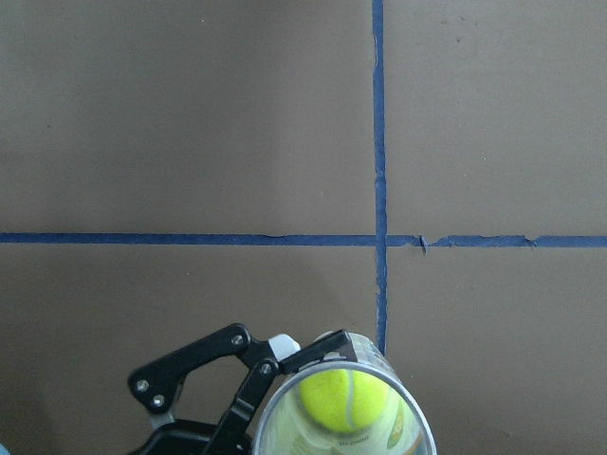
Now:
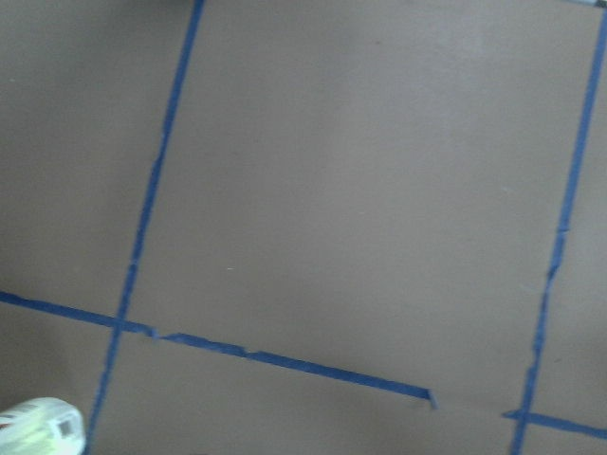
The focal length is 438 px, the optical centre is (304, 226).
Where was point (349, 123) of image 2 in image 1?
out of view
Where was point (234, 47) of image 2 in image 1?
out of view
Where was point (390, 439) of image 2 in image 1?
out of view
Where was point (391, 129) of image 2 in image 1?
out of view
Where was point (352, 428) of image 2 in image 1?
out of view
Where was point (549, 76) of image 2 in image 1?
out of view
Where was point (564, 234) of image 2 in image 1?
out of view
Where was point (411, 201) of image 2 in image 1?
out of view
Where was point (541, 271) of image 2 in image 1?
out of view
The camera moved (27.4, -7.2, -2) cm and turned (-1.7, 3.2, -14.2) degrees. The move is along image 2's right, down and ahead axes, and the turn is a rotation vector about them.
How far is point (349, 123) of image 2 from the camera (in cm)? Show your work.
In image 1: out of view, so can't triangulate
Depth by eye ~ 42.8 cm
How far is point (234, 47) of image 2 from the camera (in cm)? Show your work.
In image 1: out of view, so can't triangulate
Depth by eye ~ 43.4 cm
